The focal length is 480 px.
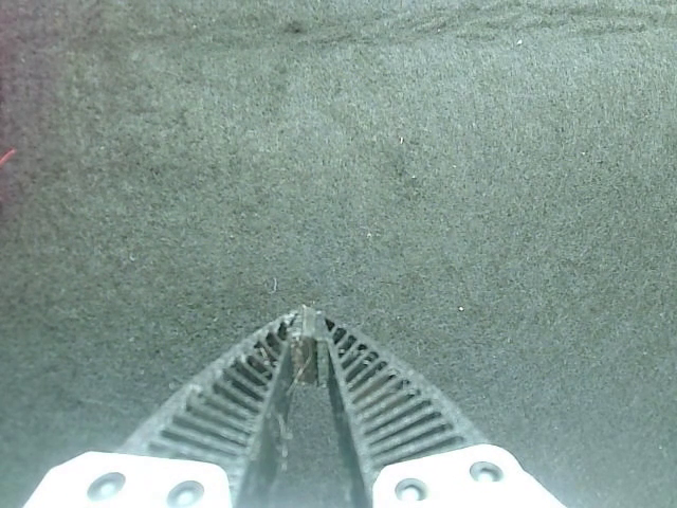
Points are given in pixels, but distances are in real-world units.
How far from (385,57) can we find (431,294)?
0.09 meters

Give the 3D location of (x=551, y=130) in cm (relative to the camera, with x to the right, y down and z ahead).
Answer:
(8.6, -4.6, 19.1)

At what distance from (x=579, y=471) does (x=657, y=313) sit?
0.217 ft

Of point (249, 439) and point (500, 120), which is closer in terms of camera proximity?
point (249, 439)

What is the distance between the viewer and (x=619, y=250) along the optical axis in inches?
7.24

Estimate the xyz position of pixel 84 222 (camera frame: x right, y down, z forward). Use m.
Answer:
(-0.082, -0.008, 0.158)

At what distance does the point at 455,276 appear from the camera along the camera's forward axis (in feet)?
0.56

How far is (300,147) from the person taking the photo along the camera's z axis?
0.17 m

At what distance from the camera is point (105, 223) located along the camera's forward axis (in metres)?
0.16

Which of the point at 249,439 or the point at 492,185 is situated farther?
the point at 492,185

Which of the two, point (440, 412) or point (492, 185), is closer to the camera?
point (440, 412)

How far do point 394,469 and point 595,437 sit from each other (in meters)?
0.12

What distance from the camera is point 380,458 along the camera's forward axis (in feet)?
0.27

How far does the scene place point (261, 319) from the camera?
0.16 m

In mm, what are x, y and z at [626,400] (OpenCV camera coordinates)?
(104, 54, 171)

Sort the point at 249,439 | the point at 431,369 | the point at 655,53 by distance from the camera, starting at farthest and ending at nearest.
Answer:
1. the point at 655,53
2. the point at 431,369
3. the point at 249,439

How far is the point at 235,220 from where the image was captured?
0.541ft

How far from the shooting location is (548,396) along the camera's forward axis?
16.7cm

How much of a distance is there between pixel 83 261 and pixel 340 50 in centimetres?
11.9

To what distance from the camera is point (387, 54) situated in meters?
0.19

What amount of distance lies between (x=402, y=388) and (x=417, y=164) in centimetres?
10.2

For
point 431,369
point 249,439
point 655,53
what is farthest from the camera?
point 655,53

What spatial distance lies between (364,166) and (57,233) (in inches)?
4.15
